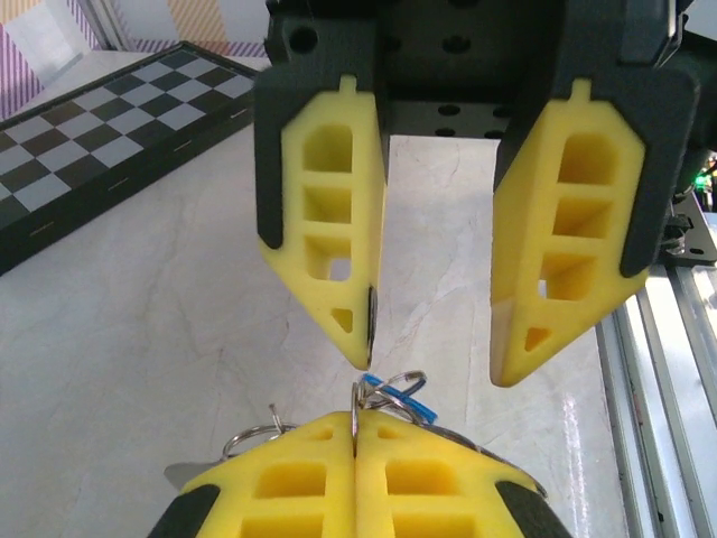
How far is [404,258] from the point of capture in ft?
1.27

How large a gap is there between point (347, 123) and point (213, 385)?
27.5cm

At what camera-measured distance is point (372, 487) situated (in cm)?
6.3

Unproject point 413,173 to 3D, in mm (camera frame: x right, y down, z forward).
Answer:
(65, -102, 462)

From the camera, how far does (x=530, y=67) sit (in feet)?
0.35

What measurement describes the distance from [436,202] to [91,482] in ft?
1.17

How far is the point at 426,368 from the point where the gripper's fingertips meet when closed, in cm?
23.7

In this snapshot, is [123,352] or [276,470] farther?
[123,352]

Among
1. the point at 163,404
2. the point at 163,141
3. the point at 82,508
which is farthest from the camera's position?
the point at 163,141

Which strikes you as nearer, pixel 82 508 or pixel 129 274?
pixel 82 508

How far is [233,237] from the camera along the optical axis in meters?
0.42

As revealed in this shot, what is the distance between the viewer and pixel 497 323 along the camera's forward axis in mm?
108

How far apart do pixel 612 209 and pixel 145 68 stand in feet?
2.04

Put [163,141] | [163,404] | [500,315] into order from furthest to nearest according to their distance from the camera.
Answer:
[163,141] → [163,404] → [500,315]

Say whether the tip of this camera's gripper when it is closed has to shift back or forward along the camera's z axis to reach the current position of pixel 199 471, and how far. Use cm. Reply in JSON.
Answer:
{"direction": "forward", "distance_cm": 19.0}

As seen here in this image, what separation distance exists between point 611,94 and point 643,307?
12.71 inches

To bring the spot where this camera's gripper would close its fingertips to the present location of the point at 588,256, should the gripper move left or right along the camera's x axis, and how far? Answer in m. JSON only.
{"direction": "right", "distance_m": 0.048}

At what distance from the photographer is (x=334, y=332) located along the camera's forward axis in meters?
0.10

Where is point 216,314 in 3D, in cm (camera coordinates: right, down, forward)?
(-11.1, 3.6, 36.1)

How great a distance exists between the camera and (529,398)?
11.89 inches

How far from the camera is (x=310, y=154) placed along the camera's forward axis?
9.6 centimetres

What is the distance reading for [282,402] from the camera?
1.017 ft

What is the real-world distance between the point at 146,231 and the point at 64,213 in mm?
76

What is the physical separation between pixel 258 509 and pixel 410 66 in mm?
105

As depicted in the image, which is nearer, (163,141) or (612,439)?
(612,439)

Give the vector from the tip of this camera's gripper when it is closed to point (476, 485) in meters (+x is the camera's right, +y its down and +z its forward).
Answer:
(0.017, -0.004, -0.030)

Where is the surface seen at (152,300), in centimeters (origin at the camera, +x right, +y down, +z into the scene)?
(-16.9, 2.6, 37.3)
